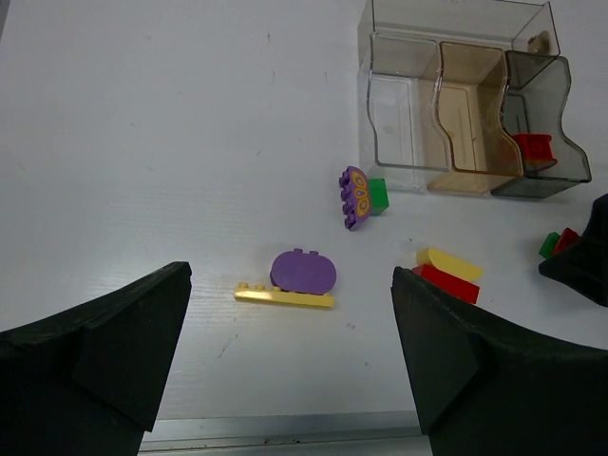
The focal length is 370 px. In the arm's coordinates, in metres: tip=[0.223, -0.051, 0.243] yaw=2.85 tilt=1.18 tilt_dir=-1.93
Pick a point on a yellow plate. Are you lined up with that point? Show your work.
Yellow plate: pixel (286, 296)
Spot straight below the gripper: (262, 314)
Offset right in the picture: about 0.021 m
Offset up in the picture: about 0.015 m
Picture right, in the arm's axes = (cos(yaw), sin(yaw)) = (cos(2.85), sin(2.85)) = (-0.958, 0.287)
Picture up, in the arm's axes = (-sin(yaw), cos(yaw)) = (-0.287, -0.958)
Move = offset right * picture right + offset up * picture up = 0.021 * (-0.958, 0.287) + 0.015 * (-0.287, -0.958) = (-0.024, -0.008) m
Goal = tip + move = (0.223, -0.051) + (-0.024, -0.008) = (0.199, -0.059) m
Length of the move = sqrt((-0.024)^2 + (-0.008)^2) = 0.025 m
Lined up (within 0.02 m)? 0.025 >= 0.02, so no
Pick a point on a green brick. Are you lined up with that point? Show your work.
Green brick: pixel (376, 196)
Spot straight below the gripper: (262, 314)
Offset right in the picture: about 0.112 m
Offset up in the picture: about 0.120 m
Picture right, in the arm's axes = (cos(yaw), sin(yaw)) = (cos(2.85), sin(2.85)) = (-0.958, 0.287)
Picture up, in the arm's axes = (-sin(yaw), cos(yaw)) = (-0.287, -0.958)
Move = offset right * picture right + offset up * picture up = 0.112 * (-0.958, 0.287) + 0.120 * (-0.287, -0.958) = (-0.142, -0.083) m
Goal = tip + move = (0.223, -0.051) + (-0.142, -0.083) = (0.081, -0.134) m
Length of the move = sqrt((-0.142)^2 + (-0.083)^2) = 0.164 m
Lined up (within 0.02 m)? 0.164 >= 0.02, so no
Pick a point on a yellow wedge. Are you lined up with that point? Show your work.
Yellow wedge: pixel (449, 263)
Spot straight below the gripper: (262, 314)
Offset right in the picture: about 0.188 m
Offset up in the picture: about 0.052 m
Picture right, in the arm's axes = (cos(yaw), sin(yaw)) = (cos(2.85), sin(2.85)) = (-0.958, 0.287)
Picture up, in the arm's axes = (-sin(yaw), cos(yaw)) = (-0.287, -0.958)
Move = offset right * picture right + offset up * picture up = 0.188 * (-0.958, 0.287) + 0.052 * (-0.287, -0.958) = (-0.195, 0.004) m
Goal = tip + move = (0.223, -0.051) + (-0.195, 0.004) = (0.028, -0.047) m
Length of the move = sqrt((-0.195)^2 + 0.004^2) = 0.195 m
Lined up (within 0.02 m)? 0.195 >= 0.02, so no
